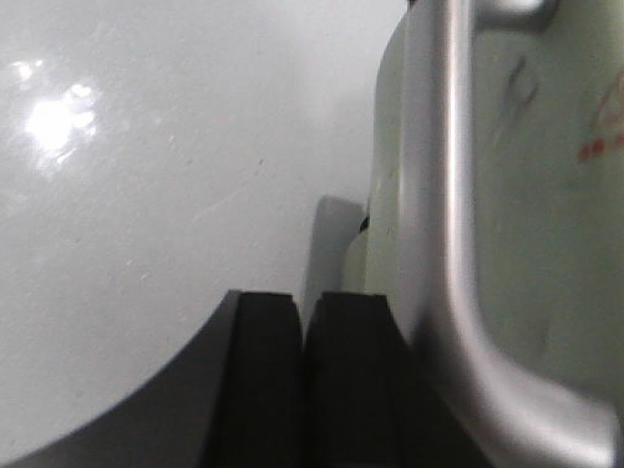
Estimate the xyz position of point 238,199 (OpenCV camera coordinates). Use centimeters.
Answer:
(-4.3, -2.0, 35.9)

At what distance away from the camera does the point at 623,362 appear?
11.2 cm

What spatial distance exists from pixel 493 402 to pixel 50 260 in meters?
0.257

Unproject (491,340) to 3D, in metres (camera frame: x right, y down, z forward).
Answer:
(0.032, 0.019, 0.110)

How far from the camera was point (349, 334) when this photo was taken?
4.01 inches

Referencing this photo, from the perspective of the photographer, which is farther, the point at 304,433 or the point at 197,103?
the point at 197,103

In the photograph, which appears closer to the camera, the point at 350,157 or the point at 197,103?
the point at 197,103

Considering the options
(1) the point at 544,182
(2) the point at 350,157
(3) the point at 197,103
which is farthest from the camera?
(2) the point at 350,157

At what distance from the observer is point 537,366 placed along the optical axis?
129 millimetres

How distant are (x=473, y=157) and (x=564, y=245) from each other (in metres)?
0.028

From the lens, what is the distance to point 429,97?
12.4cm

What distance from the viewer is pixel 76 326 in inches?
11.84

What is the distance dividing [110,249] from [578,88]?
0.819ft

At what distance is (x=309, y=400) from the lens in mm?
90

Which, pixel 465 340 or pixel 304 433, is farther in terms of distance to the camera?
pixel 465 340

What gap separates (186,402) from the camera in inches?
3.16

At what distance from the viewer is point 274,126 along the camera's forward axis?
38.6 cm

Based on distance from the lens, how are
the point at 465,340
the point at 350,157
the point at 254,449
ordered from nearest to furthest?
the point at 254,449 → the point at 465,340 → the point at 350,157

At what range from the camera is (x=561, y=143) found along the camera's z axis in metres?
0.135

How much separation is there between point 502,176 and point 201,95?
25.8 centimetres

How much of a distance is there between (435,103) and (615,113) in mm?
36

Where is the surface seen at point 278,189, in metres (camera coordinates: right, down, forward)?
(-0.021, -0.027, 0.373)

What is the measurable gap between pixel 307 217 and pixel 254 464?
0.996 ft
